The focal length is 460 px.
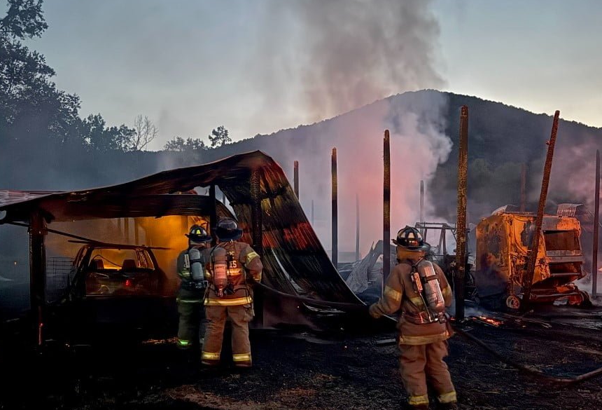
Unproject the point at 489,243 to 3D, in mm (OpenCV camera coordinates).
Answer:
(4651, 949, 11422)

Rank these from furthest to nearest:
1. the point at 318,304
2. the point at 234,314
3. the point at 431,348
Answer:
the point at 318,304, the point at 234,314, the point at 431,348

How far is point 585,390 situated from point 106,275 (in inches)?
268

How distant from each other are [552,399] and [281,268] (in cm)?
578

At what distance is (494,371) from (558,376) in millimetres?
737

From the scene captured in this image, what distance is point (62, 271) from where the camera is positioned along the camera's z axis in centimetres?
1700

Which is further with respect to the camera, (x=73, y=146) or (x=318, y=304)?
(x=73, y=146)

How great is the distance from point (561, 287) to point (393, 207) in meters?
20.5

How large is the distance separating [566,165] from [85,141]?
128 feet

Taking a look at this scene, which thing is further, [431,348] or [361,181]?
[361,181]

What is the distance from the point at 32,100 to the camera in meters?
31.9

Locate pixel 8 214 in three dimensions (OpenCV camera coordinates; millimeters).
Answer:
(-4302, 144, 6809)

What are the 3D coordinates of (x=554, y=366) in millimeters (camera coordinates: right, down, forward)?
(3413, 2165, 6236)

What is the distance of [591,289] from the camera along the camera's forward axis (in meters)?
16.3

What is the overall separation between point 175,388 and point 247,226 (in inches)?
196

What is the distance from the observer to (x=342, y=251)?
34698mm

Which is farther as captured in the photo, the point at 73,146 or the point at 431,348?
the point at 73,146

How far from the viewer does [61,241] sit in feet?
59.1

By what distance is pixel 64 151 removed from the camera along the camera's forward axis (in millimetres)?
35531

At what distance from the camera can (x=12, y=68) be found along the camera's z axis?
30.7 m

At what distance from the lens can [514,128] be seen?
167 ft

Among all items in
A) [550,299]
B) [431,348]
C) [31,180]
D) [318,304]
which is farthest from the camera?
[31,180]

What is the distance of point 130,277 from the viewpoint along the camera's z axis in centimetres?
766
